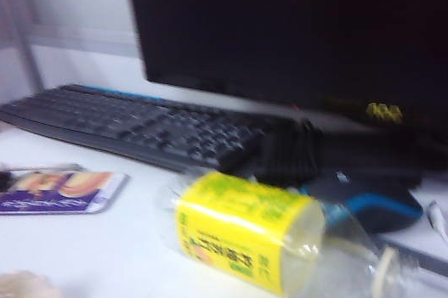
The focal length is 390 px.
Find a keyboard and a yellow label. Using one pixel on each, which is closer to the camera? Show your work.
Keyboard: at (174, 135), depth ≈ 42.6 cm
Yellow label: at (235, 220), depth ≈ 23.9 cm
Depths: 23.9 < 42.6
Answer: yellow label
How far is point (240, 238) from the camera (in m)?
0.235
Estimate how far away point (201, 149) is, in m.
0.386
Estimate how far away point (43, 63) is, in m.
0.729
